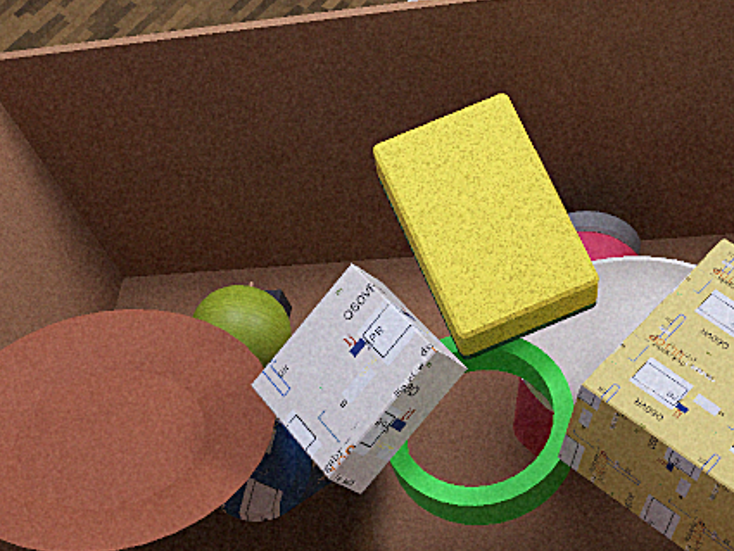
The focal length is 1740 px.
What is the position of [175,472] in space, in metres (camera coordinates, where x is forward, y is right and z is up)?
(0.895, -0.099, -0.102)

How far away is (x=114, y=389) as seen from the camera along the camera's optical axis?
0.945 m

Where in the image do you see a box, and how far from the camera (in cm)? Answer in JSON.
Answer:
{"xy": [356, 379], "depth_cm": 83.8}

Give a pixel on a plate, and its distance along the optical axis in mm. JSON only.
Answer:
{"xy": [104, 430], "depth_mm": 921}

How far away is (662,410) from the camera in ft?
2.543

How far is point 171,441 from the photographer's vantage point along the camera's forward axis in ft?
2.993

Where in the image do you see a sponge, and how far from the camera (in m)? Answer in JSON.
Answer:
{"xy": [486, 227], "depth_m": 0.855}

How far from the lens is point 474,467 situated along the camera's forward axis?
39.81 inches

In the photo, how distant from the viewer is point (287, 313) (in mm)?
1121

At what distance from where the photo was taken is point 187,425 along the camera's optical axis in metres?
0.920

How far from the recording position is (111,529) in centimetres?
85.8

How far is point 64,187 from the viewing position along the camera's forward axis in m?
1.117

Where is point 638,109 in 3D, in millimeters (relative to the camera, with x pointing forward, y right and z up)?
(976, 152, 93)
